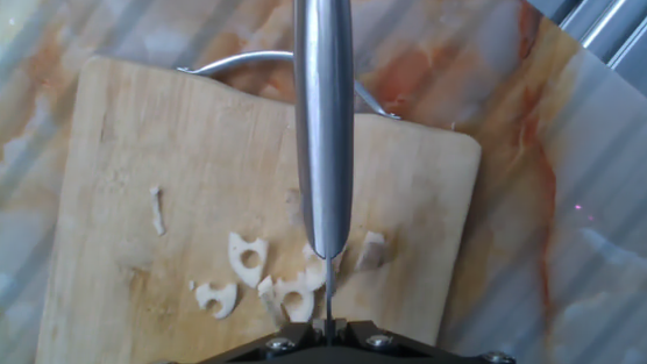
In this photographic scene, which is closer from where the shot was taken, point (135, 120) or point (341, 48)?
point (341, 48)

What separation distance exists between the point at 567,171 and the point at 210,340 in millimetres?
245

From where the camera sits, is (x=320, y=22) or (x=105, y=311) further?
(x=105, y=311)

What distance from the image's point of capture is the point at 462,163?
0.31m

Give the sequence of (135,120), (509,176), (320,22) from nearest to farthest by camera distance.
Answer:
(320,22) < (135,120) < (509,176)

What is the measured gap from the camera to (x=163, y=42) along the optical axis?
314 millimetres

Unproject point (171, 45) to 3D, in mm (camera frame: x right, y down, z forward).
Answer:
(-89, -80, 315)

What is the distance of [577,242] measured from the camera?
1.097 feet

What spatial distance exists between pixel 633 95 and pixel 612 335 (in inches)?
6.16

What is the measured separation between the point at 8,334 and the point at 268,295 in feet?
0.55

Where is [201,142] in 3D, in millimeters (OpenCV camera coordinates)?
(-70, -23, 305)

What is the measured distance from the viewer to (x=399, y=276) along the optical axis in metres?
0.32

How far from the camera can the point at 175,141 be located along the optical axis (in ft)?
1.00

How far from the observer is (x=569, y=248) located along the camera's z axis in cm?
33.5

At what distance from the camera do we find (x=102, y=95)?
0.30m

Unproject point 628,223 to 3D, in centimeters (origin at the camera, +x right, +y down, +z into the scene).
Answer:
(19.6, 2.7, 33.3)

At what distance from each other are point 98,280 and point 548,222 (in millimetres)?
279

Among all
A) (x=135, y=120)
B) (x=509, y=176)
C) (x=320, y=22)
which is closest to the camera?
(x=320, y=22)

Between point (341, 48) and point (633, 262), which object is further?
point (633, 262)

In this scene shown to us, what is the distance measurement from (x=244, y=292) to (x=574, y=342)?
218 millimetres

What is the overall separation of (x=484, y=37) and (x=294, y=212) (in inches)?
6.12

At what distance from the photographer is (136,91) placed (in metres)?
0.30

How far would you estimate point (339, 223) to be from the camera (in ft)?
0.53
